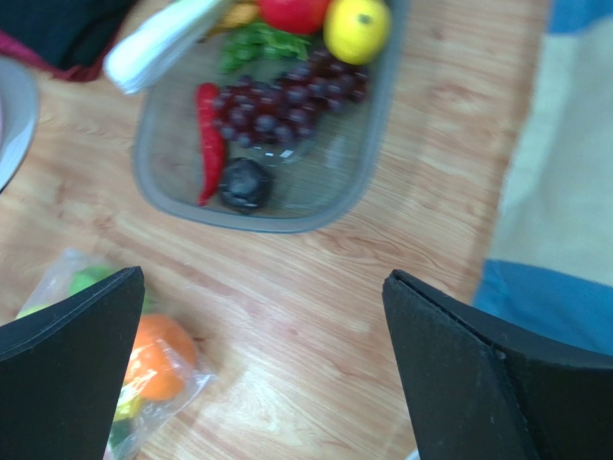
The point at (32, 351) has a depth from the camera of 7 cm.
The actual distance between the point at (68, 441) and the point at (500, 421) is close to 9 cm.
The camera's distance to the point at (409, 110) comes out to 45 cm.
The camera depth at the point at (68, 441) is 9 cm.
